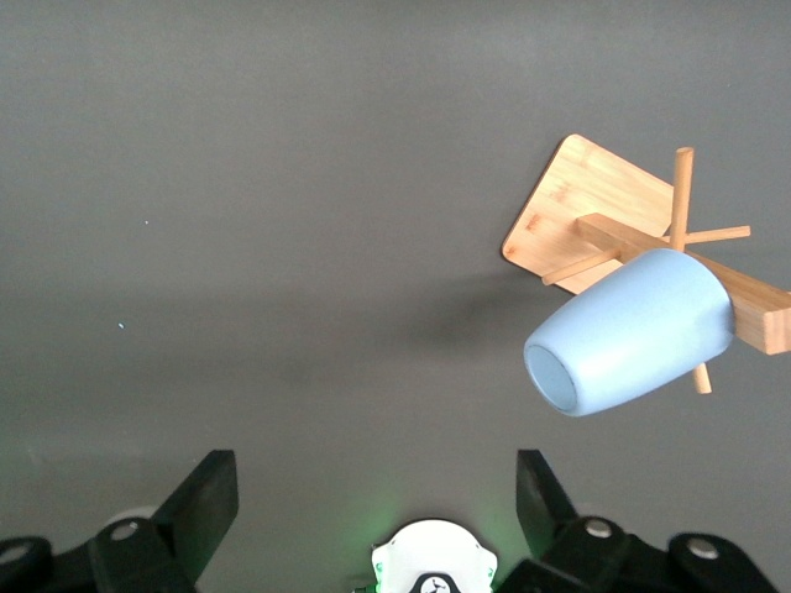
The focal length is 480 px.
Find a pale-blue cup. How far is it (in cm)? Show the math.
Pixel: (655, 320)
Edge pixels: (537, 386), (719, 281)
Span in the image = sqrt((719 - 537)^2 + (386 - 281)^2) = 210 px
True span: about 11.9 cm
Depth = focal length * true span / span in the image = 480 * 11.9 / 210 = 27.2 cm
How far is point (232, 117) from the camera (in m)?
0.557
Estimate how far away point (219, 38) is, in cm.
53.2
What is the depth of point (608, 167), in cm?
53.8
